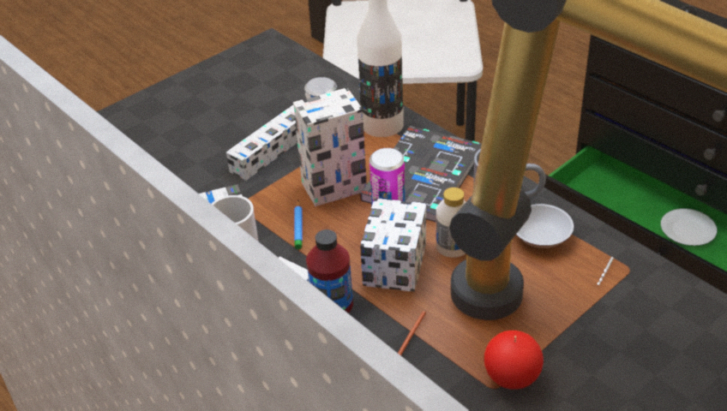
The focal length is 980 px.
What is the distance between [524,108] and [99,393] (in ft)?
2.275

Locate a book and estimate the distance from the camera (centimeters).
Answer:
(431, 166), 165.9 centimeters

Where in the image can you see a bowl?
[546, 227]

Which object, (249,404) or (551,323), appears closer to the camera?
(249,404)

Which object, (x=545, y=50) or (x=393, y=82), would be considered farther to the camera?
(x=393, y=82)

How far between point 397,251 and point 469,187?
0.906 feet

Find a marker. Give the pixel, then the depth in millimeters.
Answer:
(297, 227), 1564 millimeters

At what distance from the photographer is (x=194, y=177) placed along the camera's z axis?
5.554 feet

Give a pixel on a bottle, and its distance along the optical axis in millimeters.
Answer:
[331, 270], 1368 millimeters

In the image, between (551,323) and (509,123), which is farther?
(551,323)

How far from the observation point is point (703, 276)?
2.424 metres

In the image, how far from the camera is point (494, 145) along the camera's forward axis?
1227mm

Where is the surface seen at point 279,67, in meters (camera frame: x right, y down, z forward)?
(-0.165, -0.273, 1.943)

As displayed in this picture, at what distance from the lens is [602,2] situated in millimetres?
1055

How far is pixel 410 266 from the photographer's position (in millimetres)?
1430

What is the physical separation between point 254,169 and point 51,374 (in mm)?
468

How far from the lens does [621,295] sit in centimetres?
144.2

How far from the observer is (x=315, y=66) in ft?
6.364

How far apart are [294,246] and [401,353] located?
27.3cm

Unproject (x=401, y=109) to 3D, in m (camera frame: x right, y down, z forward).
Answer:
(0.067, -0.171, 1.742)

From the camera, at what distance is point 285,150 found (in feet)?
5.685
